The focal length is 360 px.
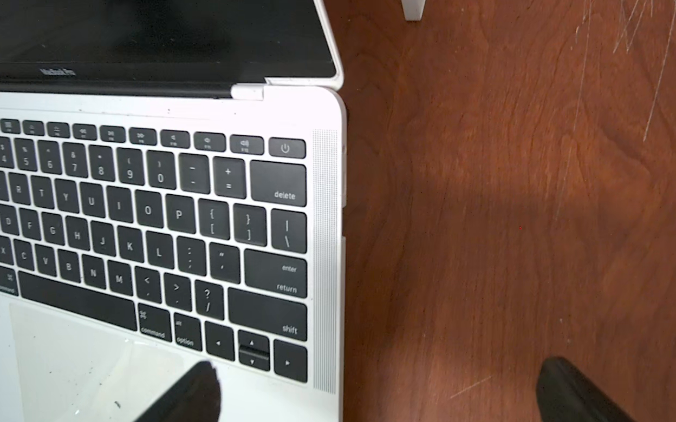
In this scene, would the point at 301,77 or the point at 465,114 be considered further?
the point at 465,114

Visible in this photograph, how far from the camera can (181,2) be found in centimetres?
13.9

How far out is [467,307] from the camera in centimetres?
20.8

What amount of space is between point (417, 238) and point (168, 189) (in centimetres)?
14.1

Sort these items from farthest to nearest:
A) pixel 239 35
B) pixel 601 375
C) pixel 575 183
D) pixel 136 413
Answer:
pixel 136 413, pixel 575 183, pixel 601 375, pixel 239 35

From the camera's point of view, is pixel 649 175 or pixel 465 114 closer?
pixel 649 175

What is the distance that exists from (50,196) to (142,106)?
84mm

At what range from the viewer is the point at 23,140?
0.756ft

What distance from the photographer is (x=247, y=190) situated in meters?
0.172

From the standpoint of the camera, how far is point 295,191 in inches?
6.37

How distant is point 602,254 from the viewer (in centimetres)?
18.7

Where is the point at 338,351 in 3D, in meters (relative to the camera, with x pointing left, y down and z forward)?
(-0.002, 0.057, 0.168)

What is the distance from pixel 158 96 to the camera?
0.186m

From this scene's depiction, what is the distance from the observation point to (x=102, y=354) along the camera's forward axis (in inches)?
8.99

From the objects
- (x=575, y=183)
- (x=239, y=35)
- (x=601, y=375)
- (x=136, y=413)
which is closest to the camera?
(x=239, y=35)

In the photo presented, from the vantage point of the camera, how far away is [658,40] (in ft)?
0.672

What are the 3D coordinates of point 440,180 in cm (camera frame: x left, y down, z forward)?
(-6.9, -1.9, 23.5)

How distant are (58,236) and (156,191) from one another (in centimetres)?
7.8

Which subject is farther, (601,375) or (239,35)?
(601,375)

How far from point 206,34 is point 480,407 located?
0.212 metres

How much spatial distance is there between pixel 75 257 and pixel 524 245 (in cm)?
25.3

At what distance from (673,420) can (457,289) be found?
111 mm

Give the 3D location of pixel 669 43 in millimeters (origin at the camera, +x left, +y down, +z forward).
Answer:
(-215, -101, 202)
